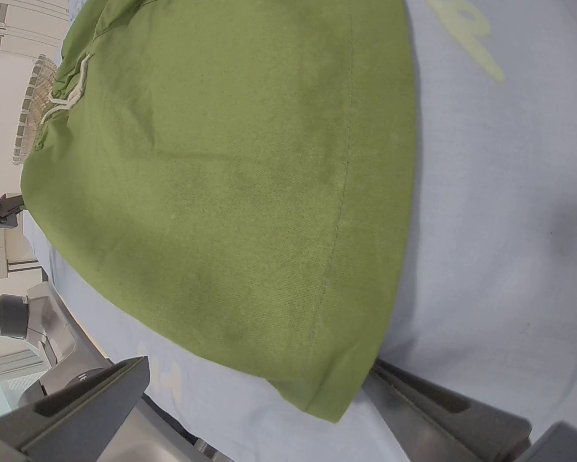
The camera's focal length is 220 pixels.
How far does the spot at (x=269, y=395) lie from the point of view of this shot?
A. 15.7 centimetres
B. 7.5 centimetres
B.
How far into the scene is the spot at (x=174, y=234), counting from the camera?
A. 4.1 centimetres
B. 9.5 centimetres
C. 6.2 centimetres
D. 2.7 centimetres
B.
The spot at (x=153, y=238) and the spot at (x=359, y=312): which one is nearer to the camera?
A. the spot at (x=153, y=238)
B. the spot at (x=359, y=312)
B.
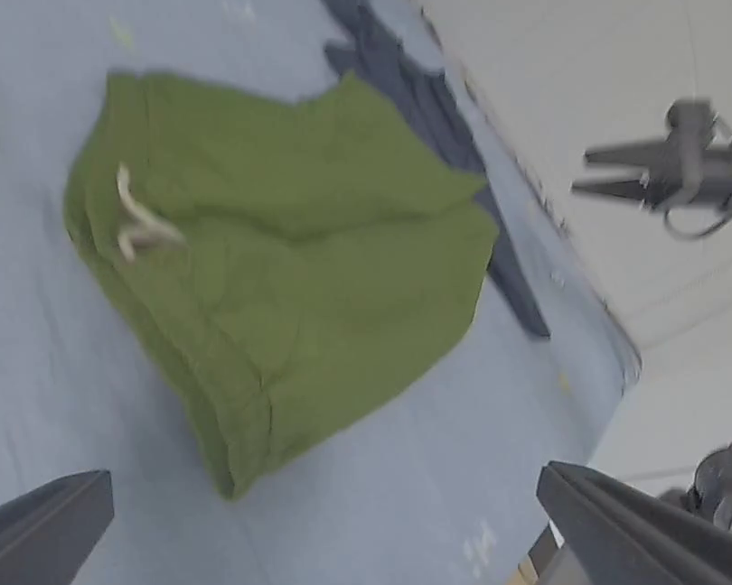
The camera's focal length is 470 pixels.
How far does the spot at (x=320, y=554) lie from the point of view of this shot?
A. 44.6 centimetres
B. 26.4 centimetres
B.
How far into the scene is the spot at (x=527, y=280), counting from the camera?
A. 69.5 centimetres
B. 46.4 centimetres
A.
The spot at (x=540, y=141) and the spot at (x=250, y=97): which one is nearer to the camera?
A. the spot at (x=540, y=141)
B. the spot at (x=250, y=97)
B.
